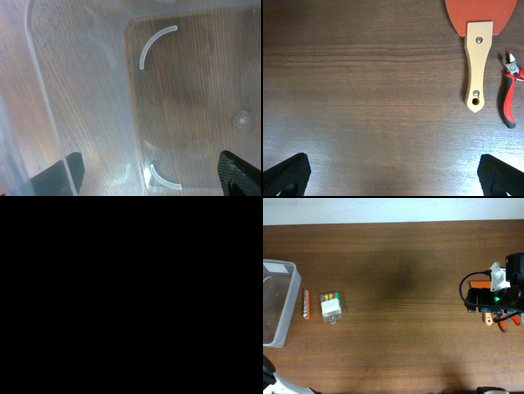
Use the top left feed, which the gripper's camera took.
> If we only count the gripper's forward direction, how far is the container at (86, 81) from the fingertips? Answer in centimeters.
The container at (86, 81) is 6.3 cm ahead.
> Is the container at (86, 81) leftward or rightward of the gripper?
Left!
